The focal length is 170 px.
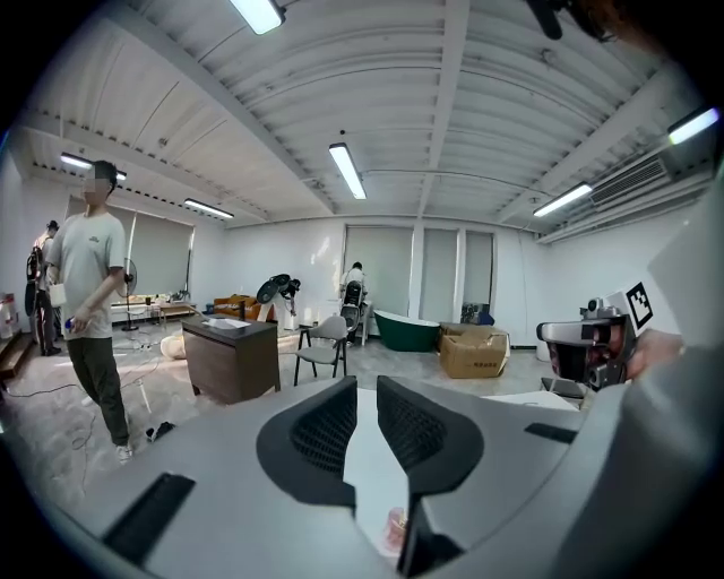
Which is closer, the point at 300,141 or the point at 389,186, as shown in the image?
the point at 300,141

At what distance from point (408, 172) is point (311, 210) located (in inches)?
102.09

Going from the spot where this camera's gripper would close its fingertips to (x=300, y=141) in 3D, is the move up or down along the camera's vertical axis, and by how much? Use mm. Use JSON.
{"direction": "up", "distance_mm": 1975}

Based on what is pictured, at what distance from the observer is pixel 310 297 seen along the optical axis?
395.8cm

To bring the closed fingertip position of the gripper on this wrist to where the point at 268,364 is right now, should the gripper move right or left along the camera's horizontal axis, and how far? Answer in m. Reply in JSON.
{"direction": "left", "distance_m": 0.824}

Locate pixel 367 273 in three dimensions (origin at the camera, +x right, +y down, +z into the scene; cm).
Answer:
(5.0, -42.5, 387.9)

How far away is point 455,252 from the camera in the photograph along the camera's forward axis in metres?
3.55

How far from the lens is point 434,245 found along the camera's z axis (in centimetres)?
363.2

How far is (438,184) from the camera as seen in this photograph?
8.192 feet

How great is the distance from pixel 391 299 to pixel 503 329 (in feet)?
8.72

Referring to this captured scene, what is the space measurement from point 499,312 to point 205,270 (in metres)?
7.71

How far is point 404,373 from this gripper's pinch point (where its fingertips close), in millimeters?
2474

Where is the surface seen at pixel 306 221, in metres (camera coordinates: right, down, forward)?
(-1.472, -1.772, 3.997)

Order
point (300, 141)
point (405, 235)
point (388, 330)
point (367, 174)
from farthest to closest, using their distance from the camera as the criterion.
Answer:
point (405, 235) > point (388, 330) > point (367, 174) > point (300, 141)

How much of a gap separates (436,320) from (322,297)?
2.62 m

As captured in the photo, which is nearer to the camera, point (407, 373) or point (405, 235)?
point (407, 373)

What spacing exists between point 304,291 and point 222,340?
307.0 centimetres

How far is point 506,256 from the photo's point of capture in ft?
10.39

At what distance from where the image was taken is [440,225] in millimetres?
3505

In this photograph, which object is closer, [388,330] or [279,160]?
[279,160]

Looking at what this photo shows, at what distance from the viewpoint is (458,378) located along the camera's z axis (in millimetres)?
2094

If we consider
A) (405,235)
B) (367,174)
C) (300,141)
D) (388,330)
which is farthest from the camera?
(405,235)

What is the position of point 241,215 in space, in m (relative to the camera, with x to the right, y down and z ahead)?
(-3.355, -2.082, 3.865)

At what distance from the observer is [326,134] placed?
160.3cm

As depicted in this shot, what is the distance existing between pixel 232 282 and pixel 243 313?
13.614 feet

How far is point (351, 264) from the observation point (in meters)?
3.94

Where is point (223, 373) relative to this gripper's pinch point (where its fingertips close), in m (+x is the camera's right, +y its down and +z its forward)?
(-1.058, 0.557, 0.881)
